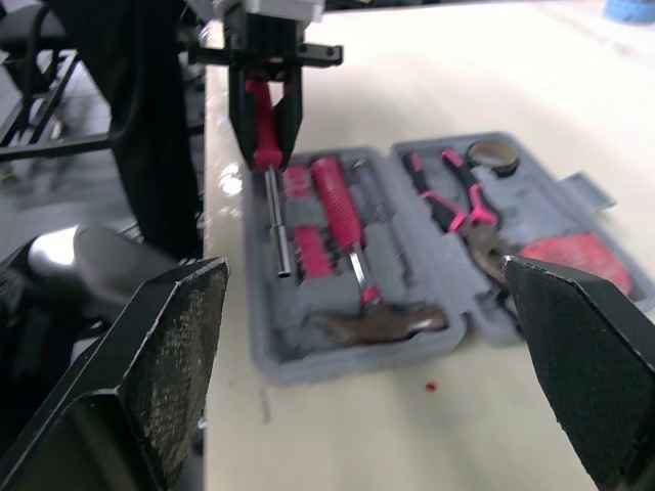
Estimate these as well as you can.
Tell me how far into the scene the surface at (231, 420) sits, measured from the camera.
A: 0.051 m
B: 0.025 m
C: 0.202 m
D: 0.101 m
C
Can you see whether the surface at (436, 371) or the surface at (547, 350) is farther from the camera?
A: the surface at (547, 350)
B: the surface at (436, 371)
B
Is the surface at (563, 350) or is the surface at (287, 123) the farther one from the camera?
A: the surface at (563, 350)
B: the surface at (287, 123)
B
Estimate the camera's range to the surface at (277, 28).
A: 0.416 m
B: 0.237 m
B
Estimate how far from the lens the surface at (495, 168) is.
A: 0.328 m
B: 0.674 m
A
